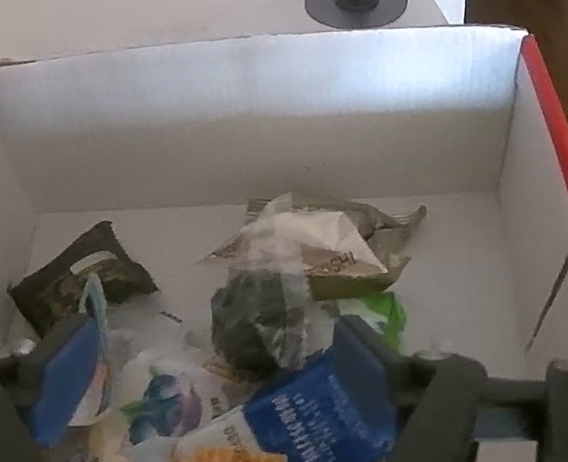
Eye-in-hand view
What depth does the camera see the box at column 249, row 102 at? 300 mm
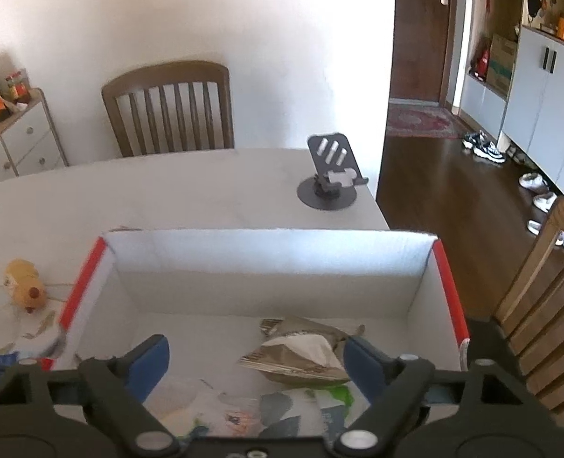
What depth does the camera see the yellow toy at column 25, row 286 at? 313 mm
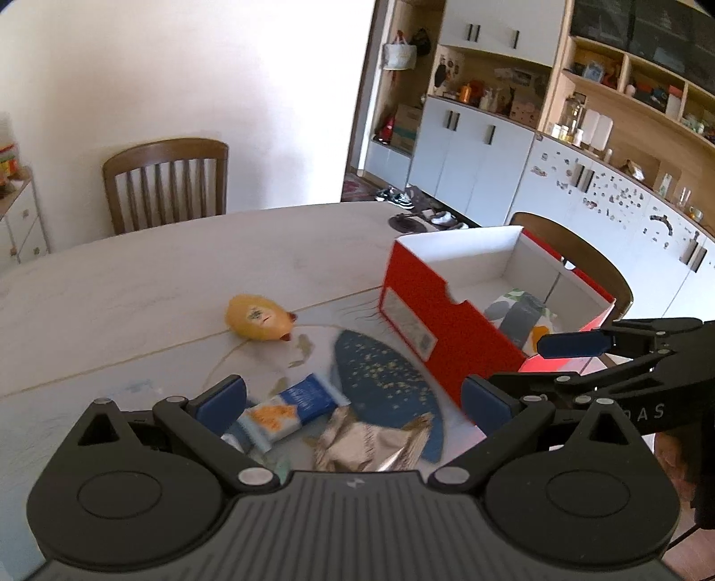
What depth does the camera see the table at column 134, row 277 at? 422 mm
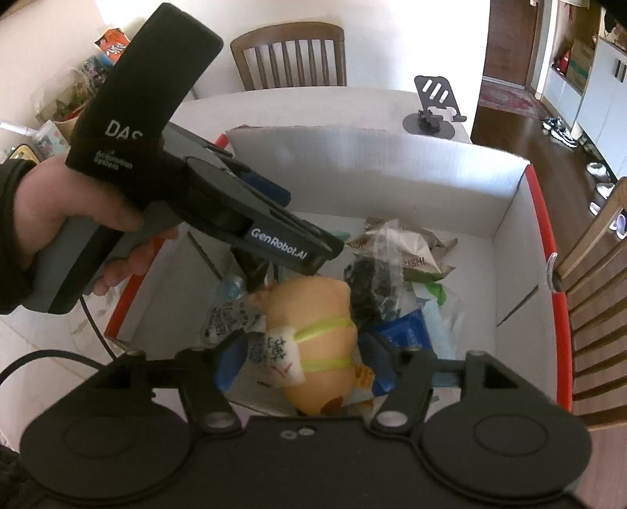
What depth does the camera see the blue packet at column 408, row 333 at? 162 mm
